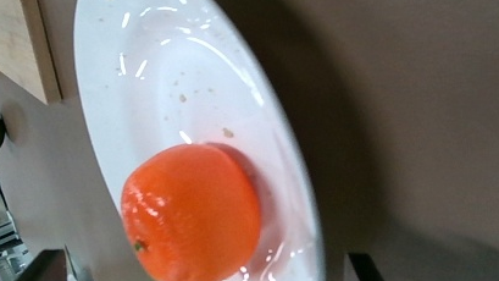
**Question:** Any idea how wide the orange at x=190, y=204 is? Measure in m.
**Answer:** 0.064 m.

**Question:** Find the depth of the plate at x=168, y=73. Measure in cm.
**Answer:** 26.8 cm.

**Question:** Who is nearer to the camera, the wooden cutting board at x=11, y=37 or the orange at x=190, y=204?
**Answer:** The orange.

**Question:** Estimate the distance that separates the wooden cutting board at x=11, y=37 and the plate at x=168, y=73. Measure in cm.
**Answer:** 34.4 cm.

